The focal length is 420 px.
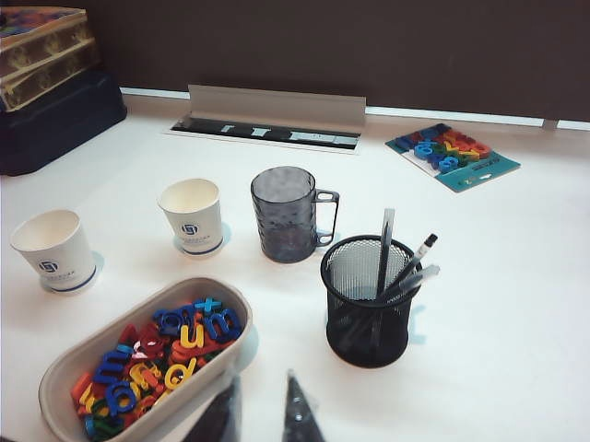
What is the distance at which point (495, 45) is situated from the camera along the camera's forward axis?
26.68 inches

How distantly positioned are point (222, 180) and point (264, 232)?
0.212 meters

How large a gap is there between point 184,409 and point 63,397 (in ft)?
0.346

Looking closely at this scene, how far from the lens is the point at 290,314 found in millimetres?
463

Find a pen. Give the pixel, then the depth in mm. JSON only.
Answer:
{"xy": [417, 261], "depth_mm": 372}

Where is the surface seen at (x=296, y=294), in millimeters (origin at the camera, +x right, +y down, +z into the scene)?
(-5, 86, 485)

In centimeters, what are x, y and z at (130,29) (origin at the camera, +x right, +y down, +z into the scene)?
(-34.4, -38.5, 85.3)

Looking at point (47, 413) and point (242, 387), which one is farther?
point (242, 387)

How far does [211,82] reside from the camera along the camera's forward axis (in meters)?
0.879

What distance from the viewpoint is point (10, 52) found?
2.289 ft

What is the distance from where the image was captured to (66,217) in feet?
1.627

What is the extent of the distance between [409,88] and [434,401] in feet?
1.851

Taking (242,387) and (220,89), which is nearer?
(242,387)

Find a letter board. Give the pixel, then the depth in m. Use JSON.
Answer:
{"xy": [452, 155], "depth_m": 0.678}

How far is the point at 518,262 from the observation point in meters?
0.500

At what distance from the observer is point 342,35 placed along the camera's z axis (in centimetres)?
73.7

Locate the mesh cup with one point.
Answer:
[368, 298]

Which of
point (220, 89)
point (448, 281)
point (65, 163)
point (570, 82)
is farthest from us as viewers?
point (220, 89)

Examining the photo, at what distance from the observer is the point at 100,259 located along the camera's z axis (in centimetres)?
55.2

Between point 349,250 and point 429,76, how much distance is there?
0.468 metres
